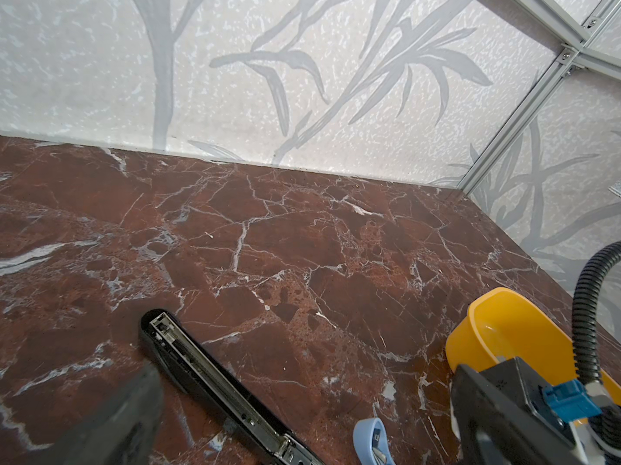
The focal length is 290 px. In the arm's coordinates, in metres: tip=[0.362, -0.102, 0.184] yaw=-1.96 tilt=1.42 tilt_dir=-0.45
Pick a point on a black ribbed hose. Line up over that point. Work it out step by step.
Black ribbed hose: at (614, 427)
Going straight down, the gripper lands: below the image
Gap right in the image ≈ 0.157 m
Gap up in the image ≈ 0.008 m
Image right, in the arm's axes = (cos(yaw), sin(yaw)) = (cos(-1.96), sin(-1.96)) = (-0.379, -0.925)
Image up, in the arm's axes = (-sin(yaw), cos(yaw)) = (0.925, -0.379)
Move = gap right · image right + gap up · image up = 0.157 · (-0.379, -0.925) + 0.008 · (0.925, -0.379) = (-0.052, -0.148) m
Goal = tip + move = (0.362, -0.102) + (-0.052, -0.148) = (0.310, -0.250) m
Distance to move = √((-0.052)² + (-0.148)²) = 0.157 m
Lined up to begin with (within 0.02 m)? 0.157 ≥ 0.02, so no
